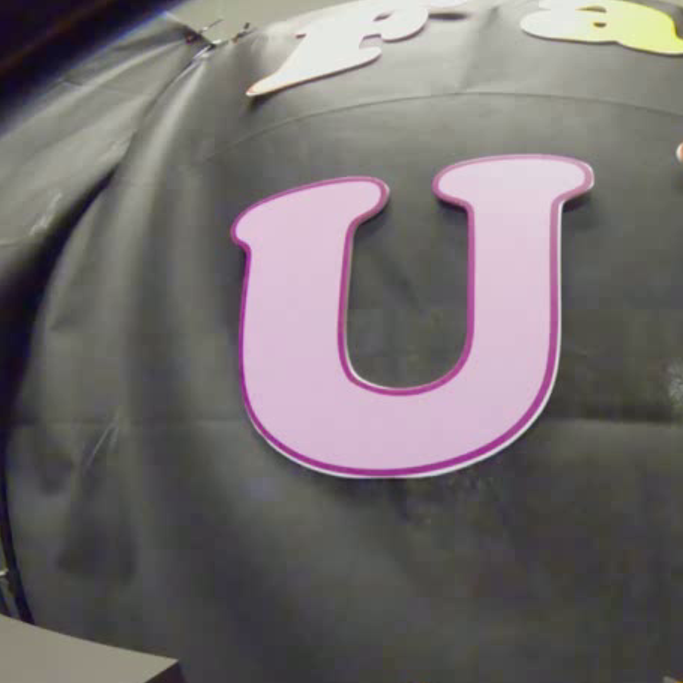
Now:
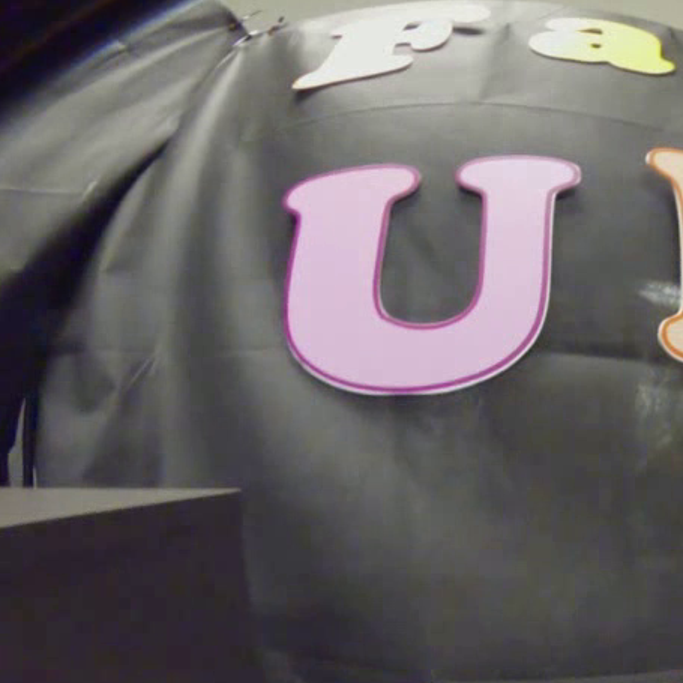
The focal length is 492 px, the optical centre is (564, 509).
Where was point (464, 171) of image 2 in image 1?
[444, 180]
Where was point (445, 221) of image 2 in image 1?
[423, 246]
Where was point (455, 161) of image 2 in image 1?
[433, 167]
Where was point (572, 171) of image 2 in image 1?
[583, 173]
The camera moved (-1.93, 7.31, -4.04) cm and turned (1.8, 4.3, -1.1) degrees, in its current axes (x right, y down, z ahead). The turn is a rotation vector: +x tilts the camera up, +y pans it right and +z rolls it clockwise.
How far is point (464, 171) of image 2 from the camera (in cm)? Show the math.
In image 1: (444, 180)
Lens distortion: too large to triangulate
Depth by eye ≈ 36.1 cm
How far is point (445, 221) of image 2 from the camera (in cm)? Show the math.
In image 1: (423, 246)
Lens distortion: too large to triangulate
Depth by eye ≈ 37.1 cm
